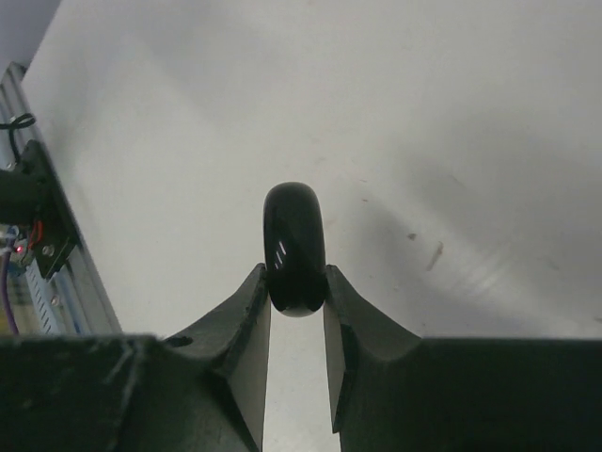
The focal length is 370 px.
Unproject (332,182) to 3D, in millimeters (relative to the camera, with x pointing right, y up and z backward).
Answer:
(19, 29, -227)

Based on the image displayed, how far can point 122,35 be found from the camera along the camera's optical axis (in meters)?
0.399

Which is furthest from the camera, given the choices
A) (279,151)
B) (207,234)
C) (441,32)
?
(207,234)

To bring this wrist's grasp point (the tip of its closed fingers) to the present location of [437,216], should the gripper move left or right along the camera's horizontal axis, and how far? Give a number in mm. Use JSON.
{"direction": "right", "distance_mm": 72}

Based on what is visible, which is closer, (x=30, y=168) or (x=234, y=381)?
(x=234, y=381)

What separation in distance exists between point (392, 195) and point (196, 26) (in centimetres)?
25.2

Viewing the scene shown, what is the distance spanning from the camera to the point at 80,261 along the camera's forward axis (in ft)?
1.252

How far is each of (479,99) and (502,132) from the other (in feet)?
0.073

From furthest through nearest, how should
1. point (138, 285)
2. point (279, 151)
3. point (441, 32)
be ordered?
point (138, 285)
point (279, 151)
point (441, 32)

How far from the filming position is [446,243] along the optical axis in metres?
0.185

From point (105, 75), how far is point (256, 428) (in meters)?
0.438

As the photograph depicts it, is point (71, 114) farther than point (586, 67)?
Yes

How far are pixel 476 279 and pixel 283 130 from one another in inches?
6.12

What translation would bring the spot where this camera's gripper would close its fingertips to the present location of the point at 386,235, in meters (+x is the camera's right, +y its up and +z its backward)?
(0.048, 0.014, -0.054)

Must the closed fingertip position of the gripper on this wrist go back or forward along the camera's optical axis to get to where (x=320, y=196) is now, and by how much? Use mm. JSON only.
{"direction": "forward", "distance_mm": 81}

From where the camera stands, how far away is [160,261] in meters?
0.307

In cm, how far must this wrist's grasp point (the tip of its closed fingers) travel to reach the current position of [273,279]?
2.8

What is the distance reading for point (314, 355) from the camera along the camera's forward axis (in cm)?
21.6

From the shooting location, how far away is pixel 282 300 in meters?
0.123

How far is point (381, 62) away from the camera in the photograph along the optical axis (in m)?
0.221

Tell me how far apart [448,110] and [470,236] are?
0.069 meters

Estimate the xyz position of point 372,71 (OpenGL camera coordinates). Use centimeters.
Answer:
(4.3, 9.6, -22.3)

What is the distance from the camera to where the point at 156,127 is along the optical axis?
0.338 metres

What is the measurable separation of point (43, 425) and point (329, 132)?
22.2 centimetres

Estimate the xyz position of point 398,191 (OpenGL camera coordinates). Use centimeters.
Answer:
(5.3, 2.0, -20.3)

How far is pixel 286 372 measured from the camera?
225 millimetres

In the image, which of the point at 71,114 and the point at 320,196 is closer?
the point at 320,196
